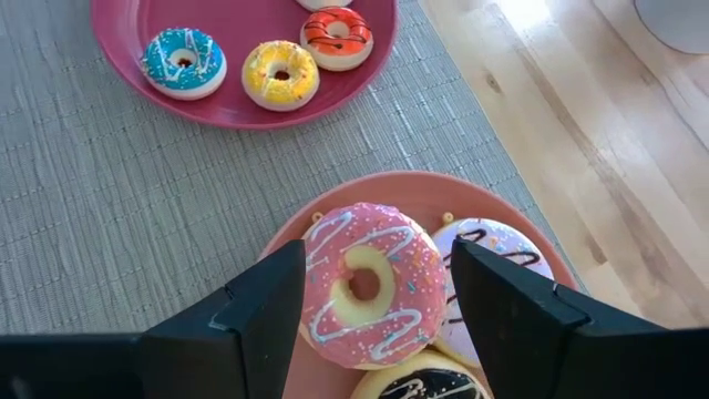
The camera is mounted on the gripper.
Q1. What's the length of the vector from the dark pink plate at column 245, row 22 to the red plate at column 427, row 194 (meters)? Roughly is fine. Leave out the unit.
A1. 0.18

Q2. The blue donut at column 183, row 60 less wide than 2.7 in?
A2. yep

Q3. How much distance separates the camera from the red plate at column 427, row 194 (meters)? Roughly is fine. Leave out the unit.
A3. 0.22

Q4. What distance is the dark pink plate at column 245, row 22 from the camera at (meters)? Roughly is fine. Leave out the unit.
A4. 0.26

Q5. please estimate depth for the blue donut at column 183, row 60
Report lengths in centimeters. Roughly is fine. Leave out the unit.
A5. 23

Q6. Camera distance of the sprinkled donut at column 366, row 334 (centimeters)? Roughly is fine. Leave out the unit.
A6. 17

